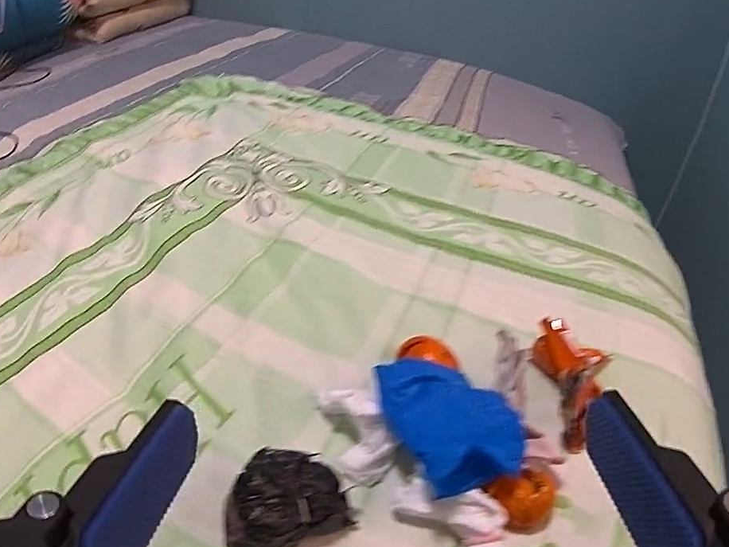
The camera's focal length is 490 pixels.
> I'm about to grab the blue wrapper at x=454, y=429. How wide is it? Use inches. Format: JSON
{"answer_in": 3.2}
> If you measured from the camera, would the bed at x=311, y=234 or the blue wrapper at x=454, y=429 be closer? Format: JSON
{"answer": "blue wrapper"}
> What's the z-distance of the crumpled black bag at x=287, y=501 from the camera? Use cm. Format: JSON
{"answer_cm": 24.3}
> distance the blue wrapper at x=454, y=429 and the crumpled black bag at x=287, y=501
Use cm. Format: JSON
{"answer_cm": 11.9}
